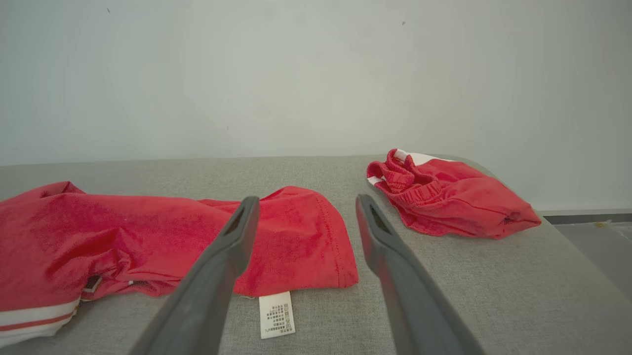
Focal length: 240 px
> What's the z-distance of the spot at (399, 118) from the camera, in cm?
It's roughly 55 cm from the lens.
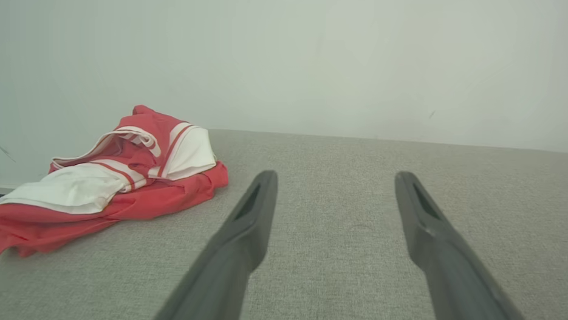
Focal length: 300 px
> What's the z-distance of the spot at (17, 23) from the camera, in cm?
It's roughly 67 cm from the lens.
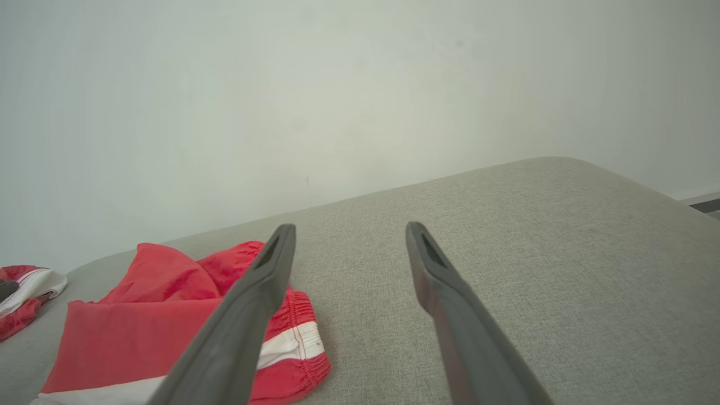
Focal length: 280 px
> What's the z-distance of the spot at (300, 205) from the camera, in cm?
It's roughly 69 cm from the lens.
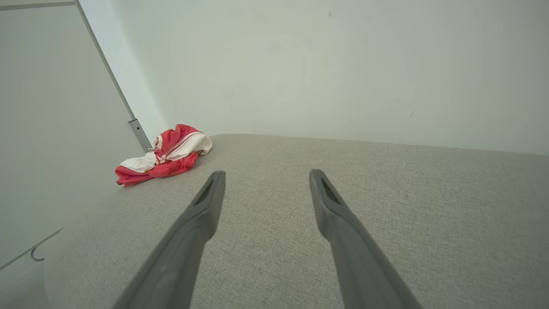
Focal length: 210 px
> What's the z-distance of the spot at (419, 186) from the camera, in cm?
It's roughly 26 cm from the lens.
